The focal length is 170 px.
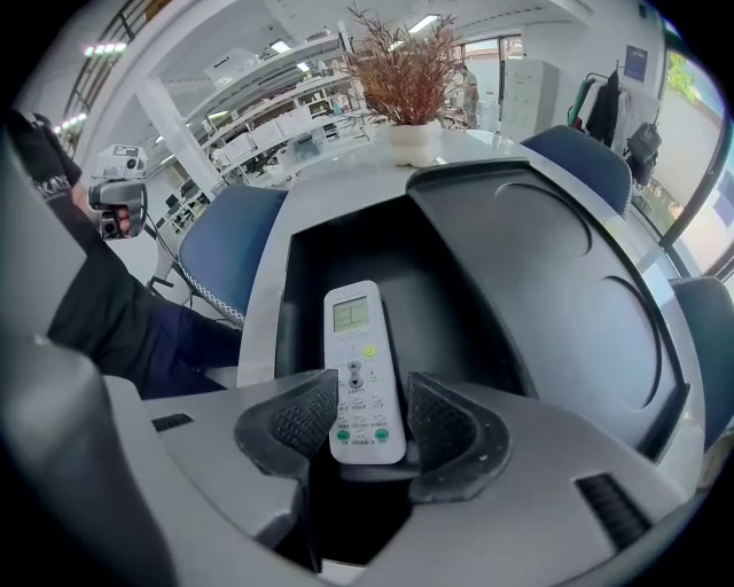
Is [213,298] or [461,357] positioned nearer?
[461,357]

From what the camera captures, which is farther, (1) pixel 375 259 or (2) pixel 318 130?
(2) pixel 318 130

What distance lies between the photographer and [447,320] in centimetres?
13.6

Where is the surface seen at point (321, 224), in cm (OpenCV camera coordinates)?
(-4.6, -6.1, 16.3)

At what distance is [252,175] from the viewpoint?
7.085 ft

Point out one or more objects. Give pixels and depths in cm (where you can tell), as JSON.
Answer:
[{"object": "white pot", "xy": [415, 145], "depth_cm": 26.3}, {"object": "white remote control", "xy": [361, 368]}, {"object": "open black box", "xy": [551, 264]}]

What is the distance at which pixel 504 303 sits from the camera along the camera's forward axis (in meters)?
0.078

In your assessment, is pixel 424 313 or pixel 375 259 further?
pixel 375 259

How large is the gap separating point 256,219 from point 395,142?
1.135 ft

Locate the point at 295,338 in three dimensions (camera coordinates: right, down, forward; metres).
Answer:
(-0.056, 0.041, 0.125)

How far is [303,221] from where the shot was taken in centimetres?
27.5

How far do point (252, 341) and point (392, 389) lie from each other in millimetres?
167

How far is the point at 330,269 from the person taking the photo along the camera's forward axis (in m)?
0.193

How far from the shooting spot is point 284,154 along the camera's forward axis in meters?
1.980

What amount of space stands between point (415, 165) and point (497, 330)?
1.153 feet

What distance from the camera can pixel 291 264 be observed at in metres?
0.146

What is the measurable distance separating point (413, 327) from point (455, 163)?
15.5cm

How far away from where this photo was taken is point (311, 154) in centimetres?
198.7
